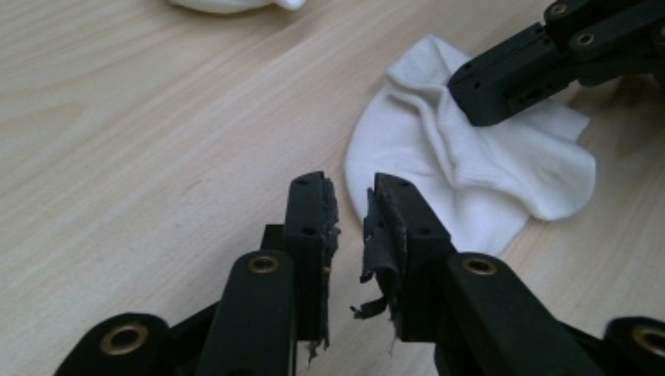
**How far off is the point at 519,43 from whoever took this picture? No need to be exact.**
15 cm

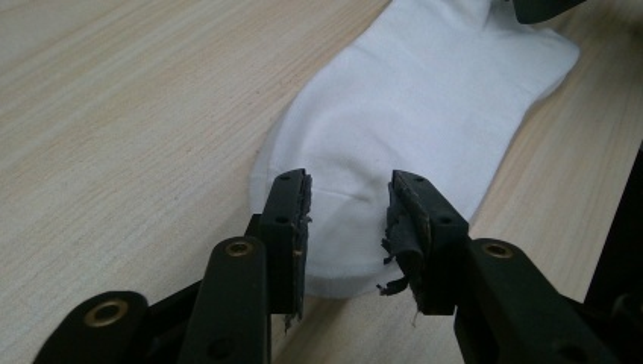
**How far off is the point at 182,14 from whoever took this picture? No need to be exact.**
15 cm

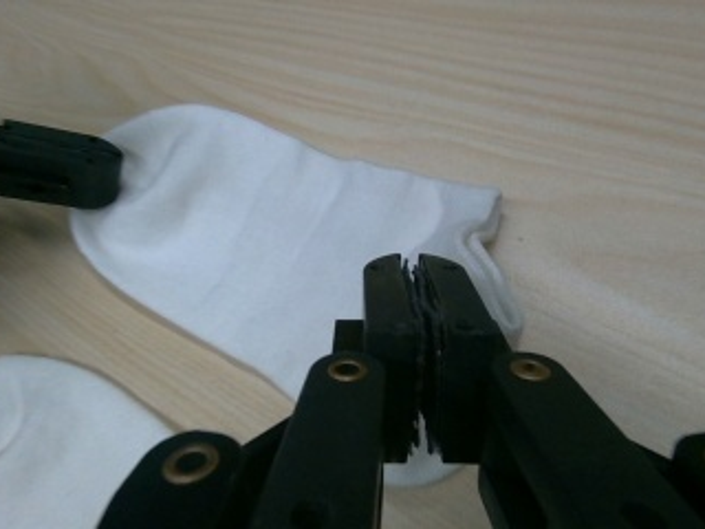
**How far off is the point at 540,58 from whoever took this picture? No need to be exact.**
18 cm

